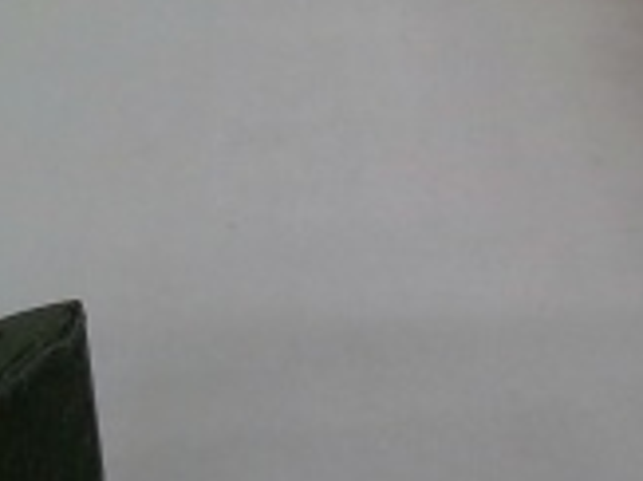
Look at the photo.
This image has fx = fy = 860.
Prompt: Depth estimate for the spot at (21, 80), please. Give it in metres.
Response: Somewhere near 0.22 metres.

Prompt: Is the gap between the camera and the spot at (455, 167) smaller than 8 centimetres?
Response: No

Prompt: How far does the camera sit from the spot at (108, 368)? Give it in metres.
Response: The camera is 0.15 metres from the spot at (108, 368).

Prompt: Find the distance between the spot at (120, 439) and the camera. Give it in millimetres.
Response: Approximately 141 millimetres.

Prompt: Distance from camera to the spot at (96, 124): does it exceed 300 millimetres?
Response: No

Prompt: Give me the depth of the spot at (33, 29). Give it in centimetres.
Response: 23 centimetres from the camera.

